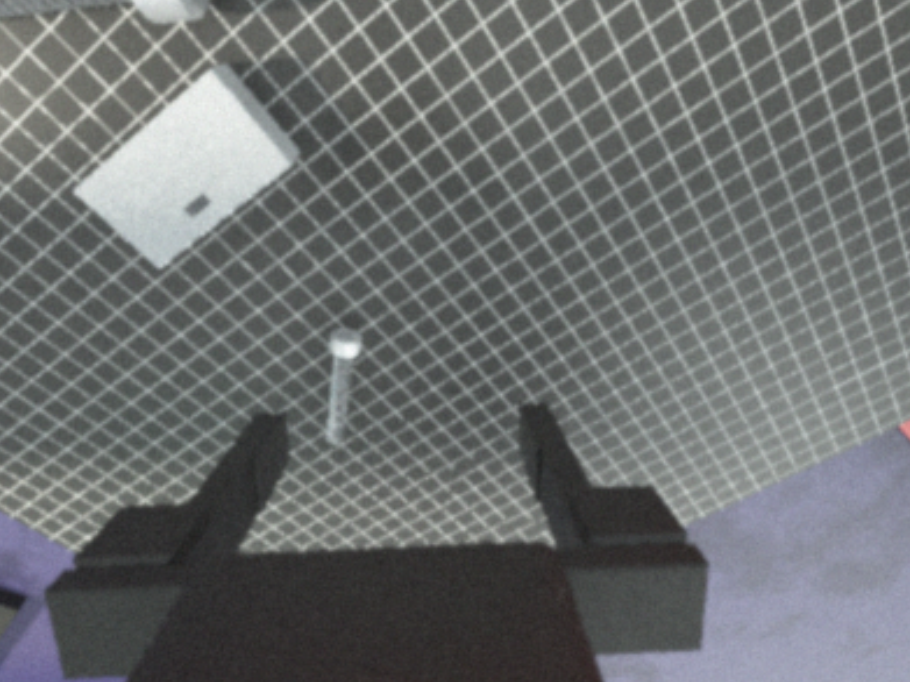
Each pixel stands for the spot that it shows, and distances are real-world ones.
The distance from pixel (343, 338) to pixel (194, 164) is 86 millimeters.
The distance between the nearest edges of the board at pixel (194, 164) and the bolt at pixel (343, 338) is 61 millimeters.
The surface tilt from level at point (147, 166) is 0 degrees.
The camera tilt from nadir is 34 degrees.
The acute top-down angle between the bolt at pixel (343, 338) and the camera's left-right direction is 79 degrees.
